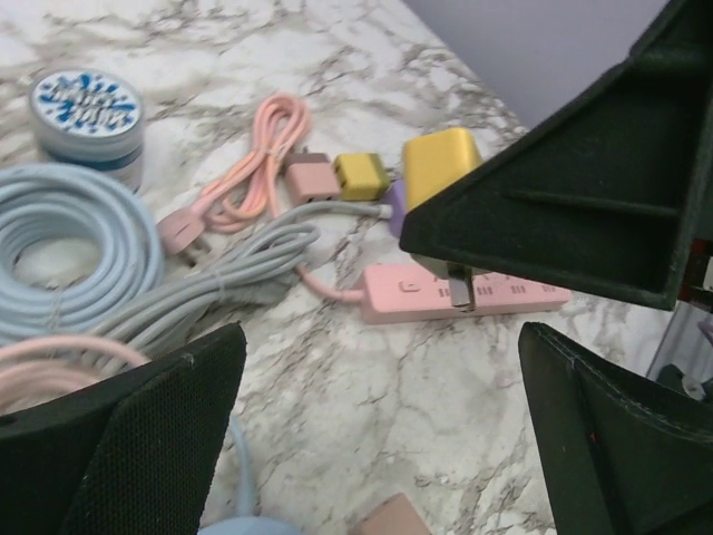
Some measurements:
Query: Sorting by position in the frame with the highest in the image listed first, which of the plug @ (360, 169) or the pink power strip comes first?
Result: The plug.
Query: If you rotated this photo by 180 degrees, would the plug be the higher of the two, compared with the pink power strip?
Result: No.
